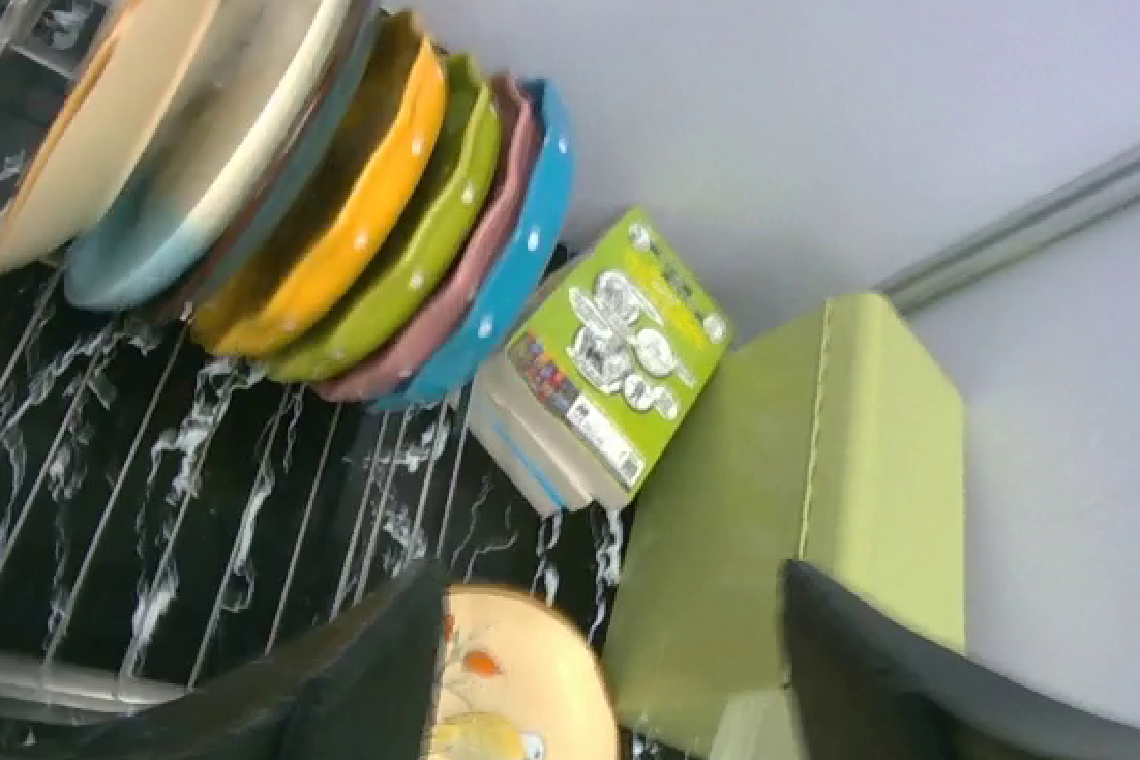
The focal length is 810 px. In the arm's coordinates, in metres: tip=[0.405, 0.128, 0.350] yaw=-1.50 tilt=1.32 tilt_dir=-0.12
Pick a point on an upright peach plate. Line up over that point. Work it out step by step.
Upright peach plate: at (106, 108)
Where the gripper would land: (202, 714)
Error right in the image ≈ -0.102 m
Error up in the image ≈ 0.193 m
Image right, in the arm's axes = (cos(yaw), sin(yaw)) = (cos(-1.50), sin(-1.50)) = (0.071, -0.997)
Image up, in the arm's axes = (-sin(yaw), cos(yaw)) = (0.997, 0.071)
Move = error right × image right + error up × image up = -0.102 × (0.071, -0.997) + 0.193 × (0.997, 0.071) = (0.185, 0.115) m
New position = tip + move = (0.405, 0.128) + (0.185, 0.115) = (0.590, 0.243) m
Length of the move = √(0.185² + 0.115²) = 0.218 m
Already lined up (within 0.02 m)? 0.218 ≥ 0.02, so no
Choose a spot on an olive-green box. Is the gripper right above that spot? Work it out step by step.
Olive-green box: at (776, 522)
Where the gripper would land: (202, 714)
Error right in the image ≈ 0.269 m
Error up in the image ≈ 0.114 m
Image right, in the arm's axes = (cos(yaw), sin(yaw)) = (cos(-1.50), sin(-1.50)) = (0.071, -0.997)
Image up, in the arm's axes = (-sin(yaw), cos(yaw)) = (0.997, 0.071)
Move = error right × image right + error up × image up = 0.269 × (0.071, -0.997) + 0.114 × (0.997, 0.071) = (0.133, -0.260) m
New position = tip + move = (0.405, 0.128) + (0.133, -0.260) = (0.538, -0.132) m
Length of the move = √(0.133² + (-0.260)²) = 0.292 m
Lined up (within 0.02 m)? 0.292 ≥ 0.02, so no
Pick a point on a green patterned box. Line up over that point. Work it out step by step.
Green patterned box: at (601, 357)
Where the gripper would land: (202, 714)
Error right in the image ≈ 0.192 m
Error up in the image ≈ 0.235 m
Image right, in the arm's axes = (cos(yaw), sin(yaw)) = (cos(-1.50), sin(-1.50)) = (0.071, -0.997)
Image up, in the arm's axes = (-sin(yaw), cos(yaw)) = (0.997, 0.071)
Move = error right × image right + error up × image up = 0.192 × (0.071, -0.997) + 0.235 × (0.997, 0.071) = (0.248, -0.175) m
New position = tip + move = (0.405, 0.128) + (0.248, -0.175) = (0.653, -0.047) m
Length of the move = √(0.248² + (-0.175)²) = 0.304 m
Already lined up (within 0.02 m)? 0.304 ≥ 0.02, so no
